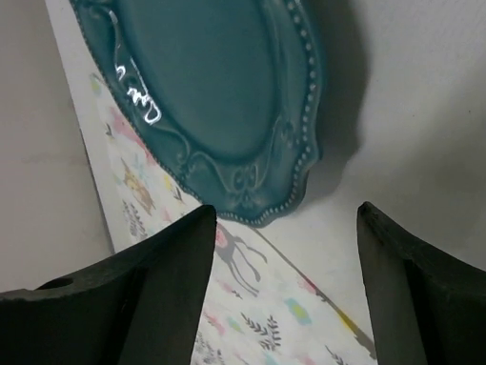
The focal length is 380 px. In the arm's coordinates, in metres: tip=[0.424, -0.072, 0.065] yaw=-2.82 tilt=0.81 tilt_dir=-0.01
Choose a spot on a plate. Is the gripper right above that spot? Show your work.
Plate: at (198, 31)
Going straight down, the gripper lands at: (346, 169)
Error right in the image ~ -0.085 m
Error up in the image ~ 0.047 m
Image right, in the arm's axes = (cos(yaw), sin(yaw)) = (cos(-2.82), sin(-2.82)) = (-0.949, -0.316)
Image up, in the arm's axes = (-sin(yaw), cos(yaw)) = (0.316, -0.949)
Move = error right * image right + error up * image up = -0.085 * (-0.949, -0.316) + 0.047 * (0.316, -0.949) = (0.096, -0.018) m
Goal = tip + move = (0.424, -0.072) + (0.096, -0.018) = (0.520, -0.090) m
Distance to move = sqrt(0.096**2 + (-0.018)**2) = 0.098 m
Lined up (within 0.02 m)? 0.098 >= 0.02, so no
